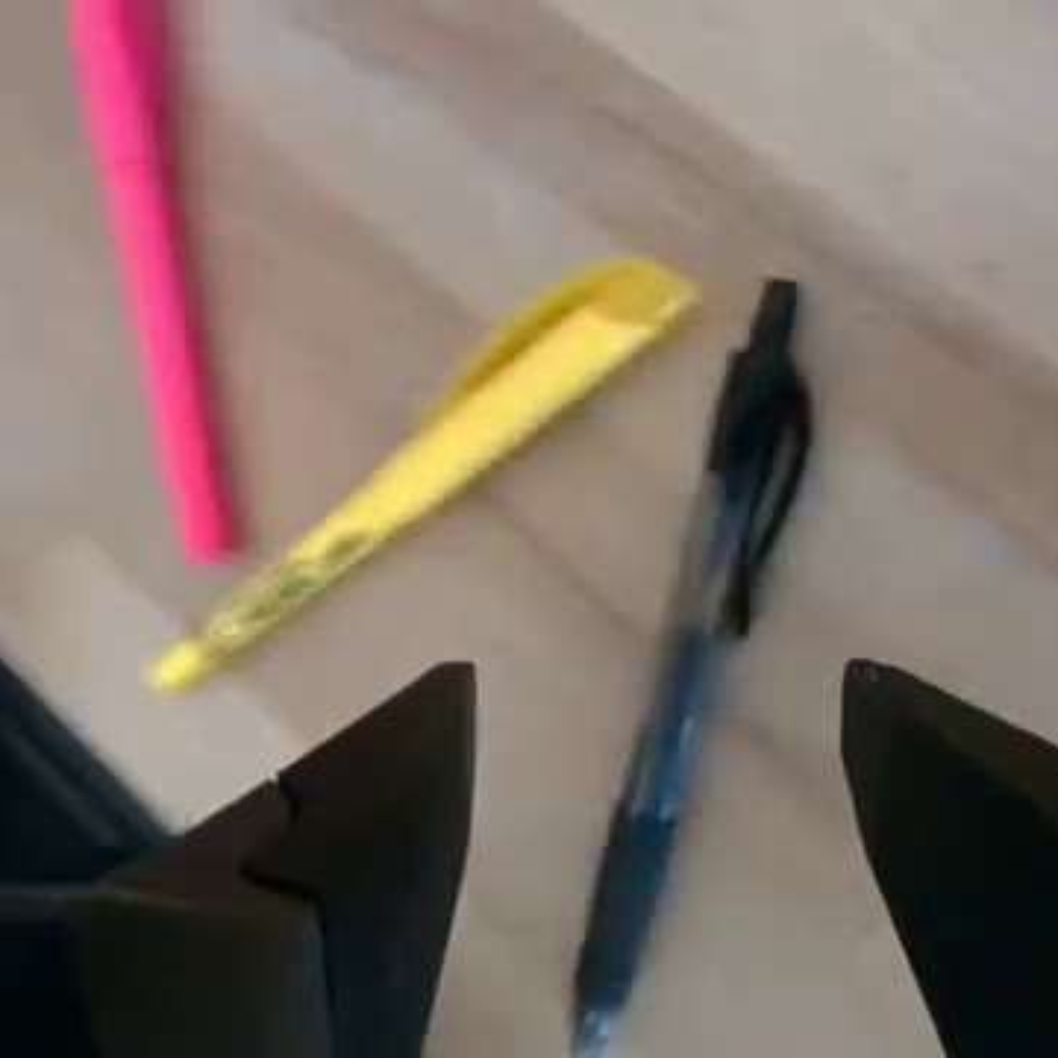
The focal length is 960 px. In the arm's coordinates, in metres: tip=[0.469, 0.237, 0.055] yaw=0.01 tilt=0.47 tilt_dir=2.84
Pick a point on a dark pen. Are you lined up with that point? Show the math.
Dark pen: pixel (703, 633)
Spot straight below the gripper: (756, 601)
Gap right in the image ~ -0.007 m
Gap up in the image ~ -0.006 m
Image right, in the arm's axes = (cos(yaw), sin(yaw)) = (cos(0.01), sin(0.01)) = (1.000, 0.010)
Image up, in the arm's axes = (-sin(yaw), cos(yaw)) = (-0.010, 1.000)
Move = gap right * image right + gap up * image up = -0.007 * (1.000, 0.010) + (-0.006) * (-0.010, 1.000) = (-0.007, -0.006) m
New position = tip + move = (0.469, 0.237) + (-0.007, -0.006) = (0.462, 0.231) m
Length of the move = sqrt((-0.007)**2 + (-0.006)**2) = 0.009 m
Lined up (within 0.02 m)? 0.009 < 0.02, so yes
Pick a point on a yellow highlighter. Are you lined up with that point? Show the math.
Yellow highlighter: pixel (430, 471)
Spot straight below the gripper: (756, 601)
Gap right in the image ~ -0.052 m
Gap up in the image ~ 0.018 m
Image right, in the arm's axes = (cos(yaw), sin(yaw)) = (cos(0.01), sin(0.01)) = (1.000, 0.010)
Image up, in the arm's axes = (-sin(yaw), cos(yaw)) = (-0.010, 1.000)
Move = gap right * image right + gap up * image up = -0.052 * (1.000, 0.010) + 0.018 * (-0.010, 1.000) = (-0.052, 0.017) m
New position = tip + move = (0.469, 0.237) + (-0.052, 0.017) = (0.417, 0.254) m
Length of the move = sqrt((-0.052)**2 + 0.017**2) = 0.055 m
Lined up (within 0.02 m)? 0.055 >= 0.02, so no
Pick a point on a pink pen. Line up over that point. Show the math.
Pink pen: pixel (151, 265)
Spot straight below the gripper: (756, 601)
Gap right in the image ~ -0.110 m
Gap up in the image ~ 0.051 m
Image right, in the arm's axes = (cos(yaw), sin(yaw)) = (cos(0.01), sin(0.01)) = (1.000, 0.010)
Image up, in the arm's axes = (-sin(yaw), cos(yaw)) = (-0.010, 1.000)
Move = gap right * image right + gap up * image up = -0.110 * (1.000, 0.010) + 0.051 * (-0.010, 1.000) = (-0.111, 0.050) m
New position = tip + move = (0.469, 0.237) + (-0.111, 0.050) = (0.358, 0.287) m
Length of the move = sqrt((-0.111)**2 + 0.050**2) = 0.122 m
Already lined up (within 0.02 m)? 0.122 >= 0.02, so no
